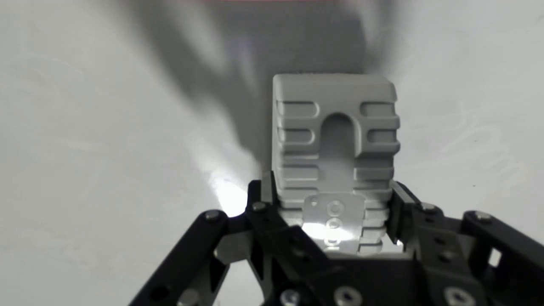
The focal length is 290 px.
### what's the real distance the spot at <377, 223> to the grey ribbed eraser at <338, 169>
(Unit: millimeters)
37 millimeters

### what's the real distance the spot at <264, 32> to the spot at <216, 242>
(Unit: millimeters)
109 millimeters

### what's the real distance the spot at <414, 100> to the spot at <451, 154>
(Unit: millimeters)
53 millimeters

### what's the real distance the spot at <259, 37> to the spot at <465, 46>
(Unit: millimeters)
121 millimeters

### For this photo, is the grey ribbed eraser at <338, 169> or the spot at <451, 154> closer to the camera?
The grey ribbed eraser at <338, 169>

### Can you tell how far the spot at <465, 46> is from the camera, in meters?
0.169 meters

